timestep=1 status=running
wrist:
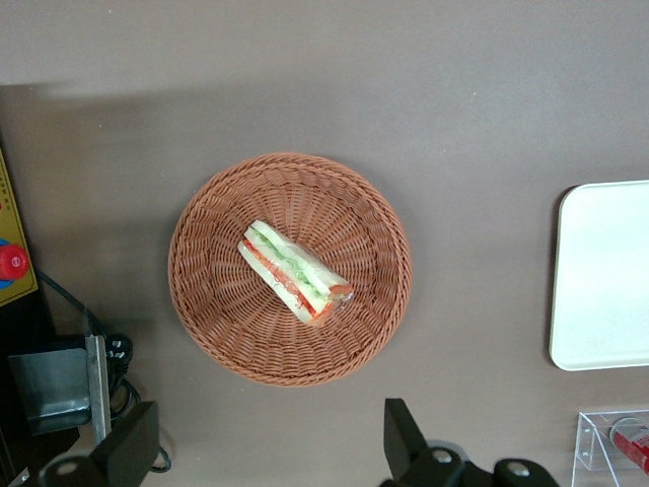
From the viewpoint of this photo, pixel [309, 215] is 50.3 centimetres away.
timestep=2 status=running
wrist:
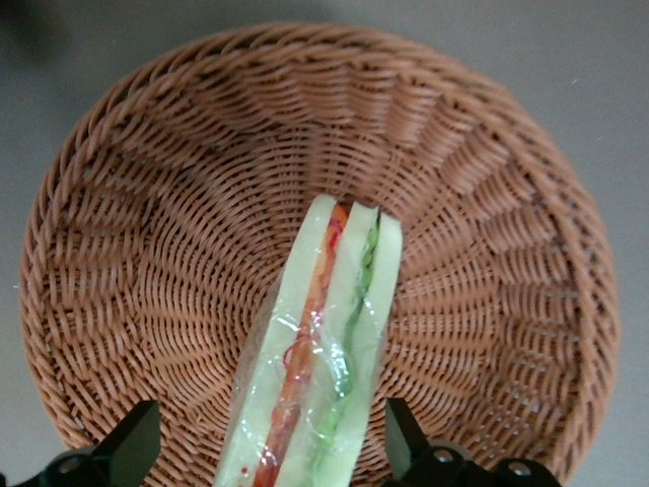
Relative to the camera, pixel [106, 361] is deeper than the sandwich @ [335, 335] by 5.2 centimetres.
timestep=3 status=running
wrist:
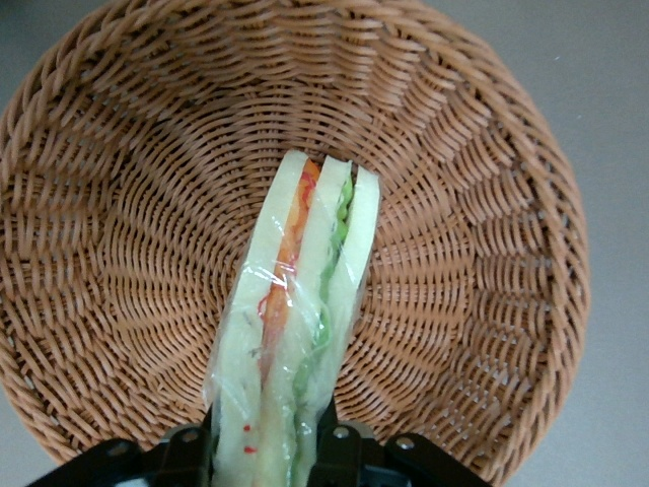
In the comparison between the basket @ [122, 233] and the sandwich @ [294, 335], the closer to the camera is the sandwich.
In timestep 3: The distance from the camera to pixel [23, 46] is 22.5 centimetres.
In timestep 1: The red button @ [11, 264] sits 45.1 centimetres from the camera.
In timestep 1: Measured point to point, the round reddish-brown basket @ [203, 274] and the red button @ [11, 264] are 21.2 centimetres apart.
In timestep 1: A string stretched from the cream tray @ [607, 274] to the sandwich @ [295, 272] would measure 42.5 centimetres.
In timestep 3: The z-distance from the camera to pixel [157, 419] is 23.3 centimetres.
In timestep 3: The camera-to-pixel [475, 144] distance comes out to 18.7 centimetres.
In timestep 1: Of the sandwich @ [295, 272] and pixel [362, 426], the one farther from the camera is pixel [362, 426].
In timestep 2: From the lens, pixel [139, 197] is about 21.4 centimetres away.
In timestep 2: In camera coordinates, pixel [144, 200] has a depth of 21.7 centimetres.
